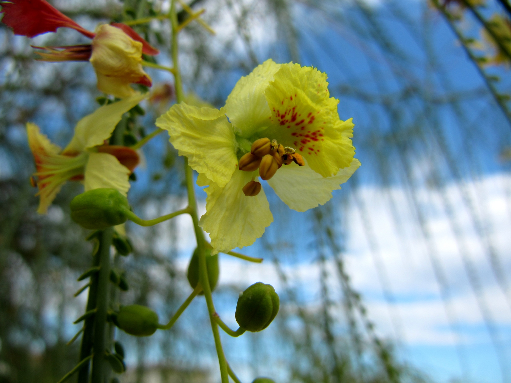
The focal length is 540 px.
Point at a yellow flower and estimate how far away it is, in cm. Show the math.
Position in the image: (280, 127)
Endpoints: (201, 219), (333, 98)
Size in pixels = sqrt((333 - 201)^2 + (219 - 98)^2) = 179 px
True size ≈ 2.2 cm
Distance = focal length * true size / size in pixels = 540 * 2.2 / 179 = 6.6 cm
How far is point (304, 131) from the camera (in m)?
0.070
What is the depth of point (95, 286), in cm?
6.6
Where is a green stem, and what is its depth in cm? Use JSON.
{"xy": [155, 219], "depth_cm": 6.3}
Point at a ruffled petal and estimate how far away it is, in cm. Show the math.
Position in the image: (308, 118)
Endpoints: (280, 67), (338, 169)
Size in pixels = sqrt((338 - 280)^2 + (169 - 67)^2) = 117 px
True size ≈ 1.5 cm
Distance = focal length * true size / size in pixels = 540 * 1.5 / 117 = 6.9 cm
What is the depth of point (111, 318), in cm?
6.5
